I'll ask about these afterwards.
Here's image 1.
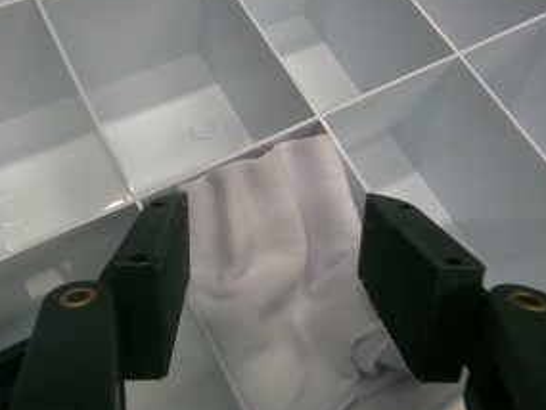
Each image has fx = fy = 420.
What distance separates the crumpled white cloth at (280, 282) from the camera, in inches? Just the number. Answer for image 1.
7.2
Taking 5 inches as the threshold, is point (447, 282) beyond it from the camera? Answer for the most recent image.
no
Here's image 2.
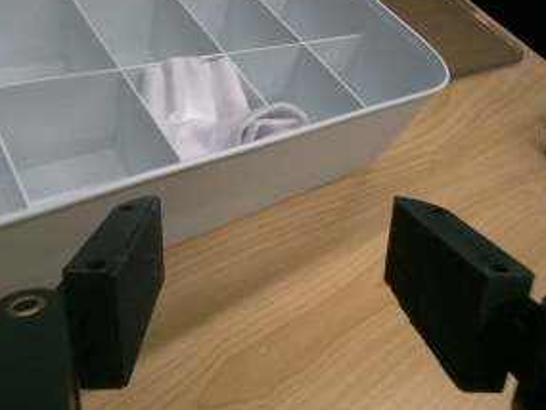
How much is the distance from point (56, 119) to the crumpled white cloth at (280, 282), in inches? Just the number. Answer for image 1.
6.7
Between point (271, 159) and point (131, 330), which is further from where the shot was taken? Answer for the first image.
point (271, 159)
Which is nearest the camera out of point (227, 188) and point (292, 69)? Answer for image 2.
point (227, 188)
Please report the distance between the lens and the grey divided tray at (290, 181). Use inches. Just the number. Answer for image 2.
11.2
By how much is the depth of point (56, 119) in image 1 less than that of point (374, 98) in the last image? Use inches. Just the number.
4.7
